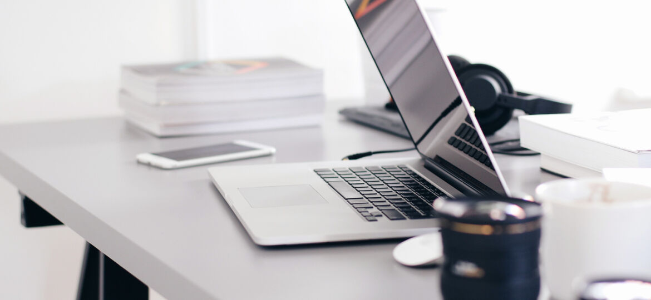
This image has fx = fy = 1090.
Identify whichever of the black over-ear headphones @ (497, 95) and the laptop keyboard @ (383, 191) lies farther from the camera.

black over-ear headphones

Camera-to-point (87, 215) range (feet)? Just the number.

3.8

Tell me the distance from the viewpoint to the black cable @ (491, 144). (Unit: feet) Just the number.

4.8

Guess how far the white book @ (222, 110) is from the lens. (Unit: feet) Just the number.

5.3

